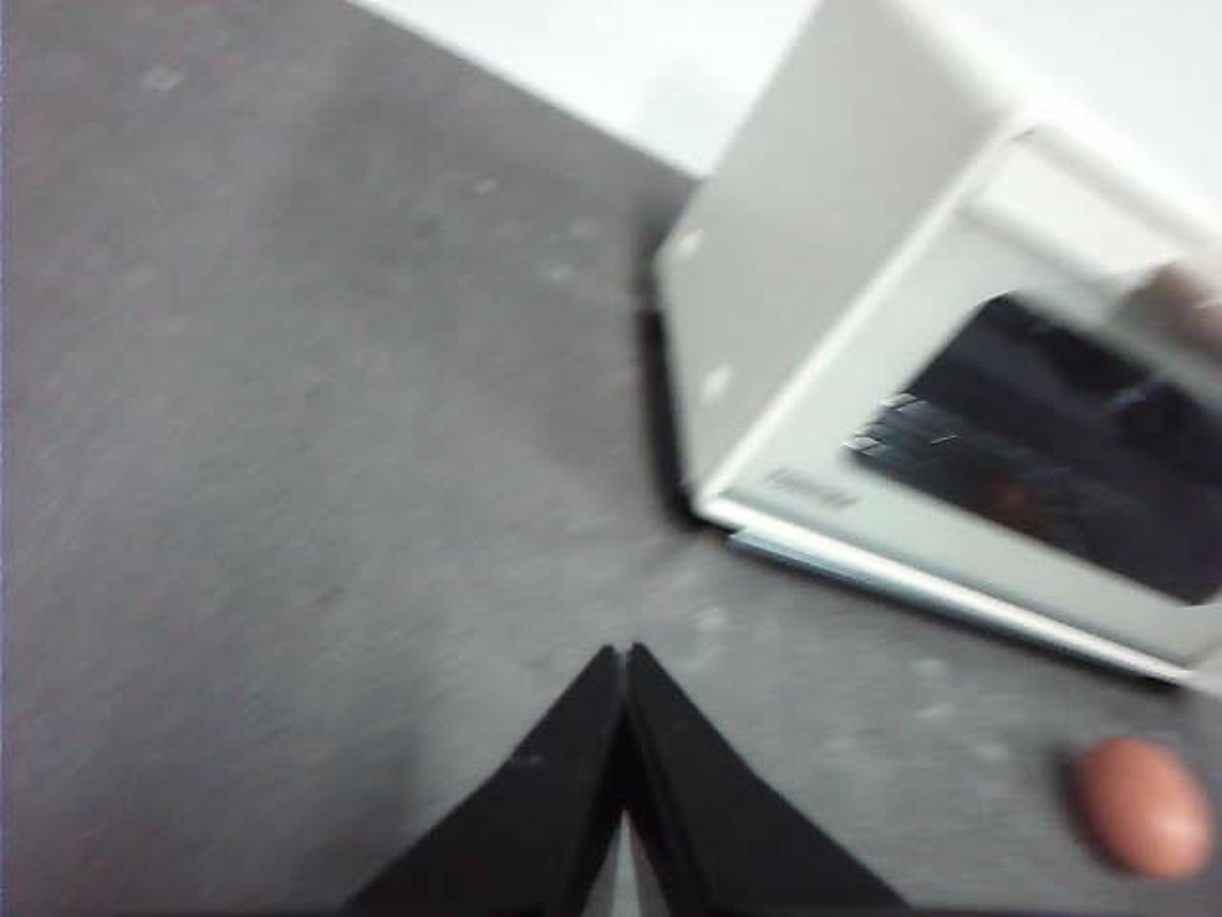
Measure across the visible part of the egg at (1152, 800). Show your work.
True size ≈ 5.1 cm
Endpoints: (1105, 848), (1185, 768)
Apparent size = √((1185 - 1105)² + (848 - 768)²) = 113 px
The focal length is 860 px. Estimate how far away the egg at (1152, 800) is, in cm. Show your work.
Distance from the camera = focal length · true size / apparent size = 860 · 5.1 / 113 = 38.8 cm
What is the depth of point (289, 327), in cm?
35.0
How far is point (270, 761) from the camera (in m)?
0.227
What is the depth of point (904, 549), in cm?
38.2
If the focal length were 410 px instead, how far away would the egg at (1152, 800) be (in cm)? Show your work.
Distance from the camera = focal length · true size / apparent size = 410 · 5.1 / 113 = 18.5 cm
